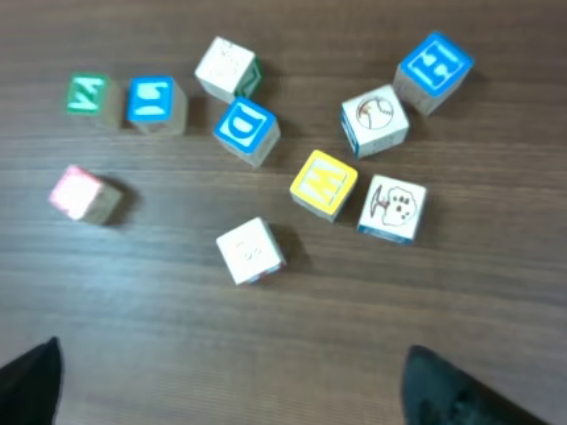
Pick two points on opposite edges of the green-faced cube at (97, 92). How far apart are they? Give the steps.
Actual size ≈ 3.2 cm
Edges: (93, 118), (100, 74)
Apparent size = √((100 - 93)² + (118 - 74)²) = 45 px
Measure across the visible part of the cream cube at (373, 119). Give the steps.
Actual size ≈ 3.6 cm
Edges: (363, 94), (386, 149)
Apparent size = √((386 - 363)² + (149 - 94)²) = 60 px
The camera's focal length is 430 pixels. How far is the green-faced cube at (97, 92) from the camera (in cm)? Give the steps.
Distance = focal length · actual size / apparent size = 430 · 3.2 / 45 = 30.6 cm
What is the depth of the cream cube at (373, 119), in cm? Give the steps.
Distance = focal length · actual size / apparent size = 430 · 3.6 / 60 = 25.8 cm
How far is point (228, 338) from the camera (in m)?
0.28
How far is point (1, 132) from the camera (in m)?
0.35
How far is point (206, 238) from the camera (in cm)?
29.3
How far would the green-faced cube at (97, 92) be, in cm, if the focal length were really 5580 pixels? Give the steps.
Distance = focal length · actual size / apparent size = 5580 · 3.2 / 45 = 396.8 cm
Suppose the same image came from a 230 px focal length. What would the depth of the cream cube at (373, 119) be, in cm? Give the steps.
Distance = focal length · actual size / apparent size = 230 · 3.6 / 60 = 13.8 cm
